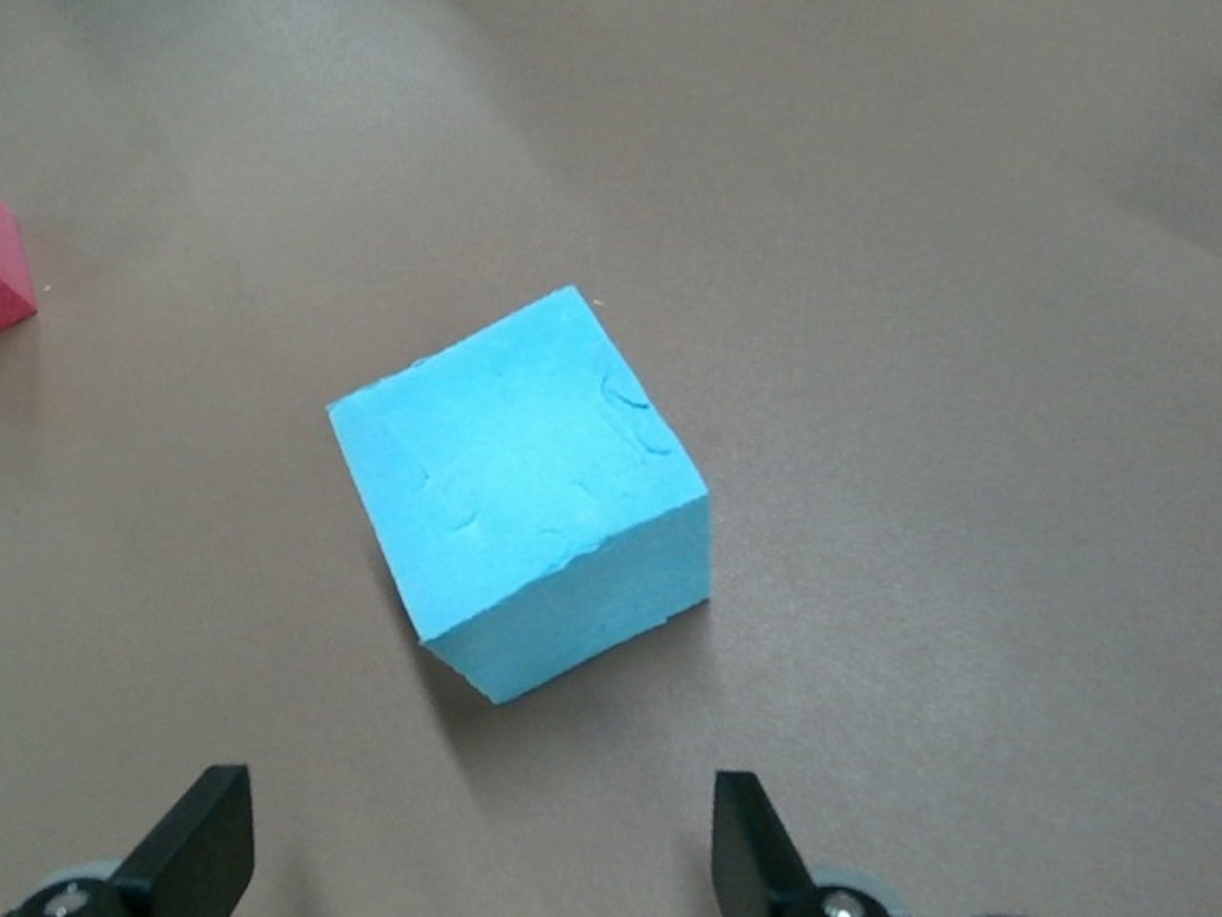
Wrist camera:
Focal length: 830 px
1. distance camera the block @ (535, 503)
Use centimeters.
16.0 centimeters
2. How wide does the hand have to open to take the block @ (535, 503), in centimeters?
6.0 centimeters
